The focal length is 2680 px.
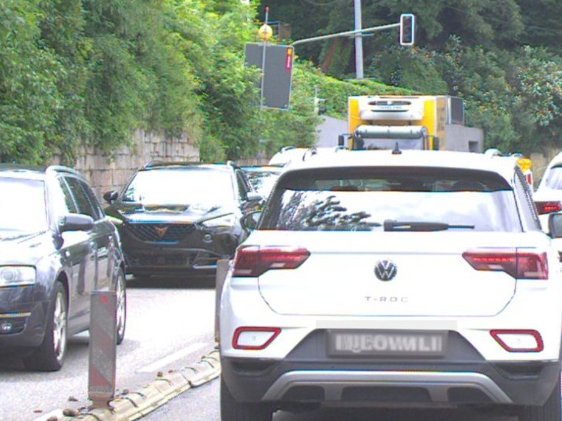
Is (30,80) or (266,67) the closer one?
(30,80)

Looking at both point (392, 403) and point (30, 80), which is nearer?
point (392, 403)

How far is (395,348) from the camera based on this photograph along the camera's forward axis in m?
12.9

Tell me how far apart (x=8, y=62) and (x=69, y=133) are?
7.03m

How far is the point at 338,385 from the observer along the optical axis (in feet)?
41.8

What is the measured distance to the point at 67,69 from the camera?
129 ft

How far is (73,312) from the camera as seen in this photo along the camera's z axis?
18561mm

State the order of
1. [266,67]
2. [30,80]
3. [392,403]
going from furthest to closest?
[266,67], [30,80], [392,403]

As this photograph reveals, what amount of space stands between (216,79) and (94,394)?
3967 cm

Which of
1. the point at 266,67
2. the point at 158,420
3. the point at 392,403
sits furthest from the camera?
the point at 266,67

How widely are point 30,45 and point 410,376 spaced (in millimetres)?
24128

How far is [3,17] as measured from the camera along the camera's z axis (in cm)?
3256

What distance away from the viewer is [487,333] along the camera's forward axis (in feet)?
41.6

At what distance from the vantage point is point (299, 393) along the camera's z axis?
1279cm

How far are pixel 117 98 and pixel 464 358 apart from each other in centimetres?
3326

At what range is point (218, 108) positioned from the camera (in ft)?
183

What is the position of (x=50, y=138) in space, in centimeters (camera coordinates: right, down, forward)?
(-332, -103, 3865)

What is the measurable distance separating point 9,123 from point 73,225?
52.9 feet

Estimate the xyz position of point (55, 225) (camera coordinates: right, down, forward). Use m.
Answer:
(-1.70, 0.11, 20.30)

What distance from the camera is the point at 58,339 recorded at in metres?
18.3

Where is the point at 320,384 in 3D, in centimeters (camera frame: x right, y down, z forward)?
(19, 82, 1274)

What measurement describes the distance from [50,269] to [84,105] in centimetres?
2438
